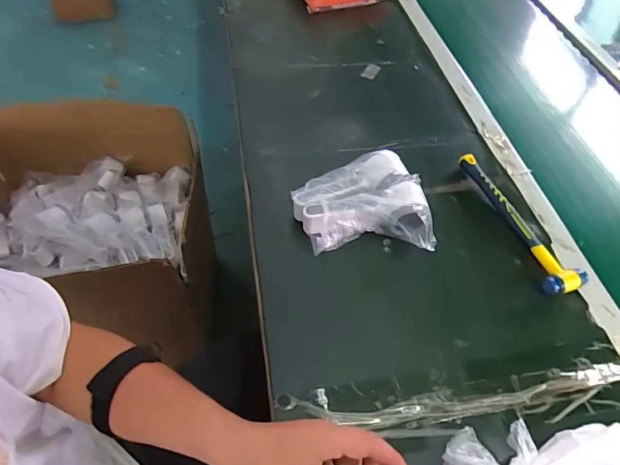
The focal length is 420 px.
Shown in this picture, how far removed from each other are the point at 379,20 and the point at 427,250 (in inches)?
24.39

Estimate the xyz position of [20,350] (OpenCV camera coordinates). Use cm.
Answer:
(-23.0, 9.3, 33.4)

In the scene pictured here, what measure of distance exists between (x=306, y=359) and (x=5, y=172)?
1012 mm

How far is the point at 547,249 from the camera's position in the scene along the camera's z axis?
1.841 feet

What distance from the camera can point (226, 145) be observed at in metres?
1.727

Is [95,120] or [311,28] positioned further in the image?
[95,120]

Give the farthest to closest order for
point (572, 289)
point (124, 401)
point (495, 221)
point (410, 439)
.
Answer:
point (495, 221)
point (572, 289)
point (410, 439)
point (124, 401)

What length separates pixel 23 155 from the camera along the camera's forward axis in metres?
1.061

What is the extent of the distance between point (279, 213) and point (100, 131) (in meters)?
0.661

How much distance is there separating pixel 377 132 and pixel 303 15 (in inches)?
15.49

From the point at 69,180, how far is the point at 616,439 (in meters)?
1.077

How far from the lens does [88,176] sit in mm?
993

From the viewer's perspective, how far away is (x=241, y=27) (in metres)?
0.854

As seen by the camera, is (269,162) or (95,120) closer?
(269,162)

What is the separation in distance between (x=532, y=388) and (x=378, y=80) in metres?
0.580

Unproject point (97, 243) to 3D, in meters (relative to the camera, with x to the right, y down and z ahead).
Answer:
(-0.408, 0.021, 0.811)

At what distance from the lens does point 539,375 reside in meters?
0.476

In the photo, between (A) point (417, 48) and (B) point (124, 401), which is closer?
(B) point (124, 401)

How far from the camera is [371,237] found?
575 millimetres

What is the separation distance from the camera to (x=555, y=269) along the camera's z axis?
21.21 inches

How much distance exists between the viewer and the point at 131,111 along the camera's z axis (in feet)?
3.224

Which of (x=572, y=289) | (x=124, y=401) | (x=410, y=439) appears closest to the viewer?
(x=124, y=401)

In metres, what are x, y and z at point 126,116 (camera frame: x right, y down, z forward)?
(-0.432, -0.273, 0.993)
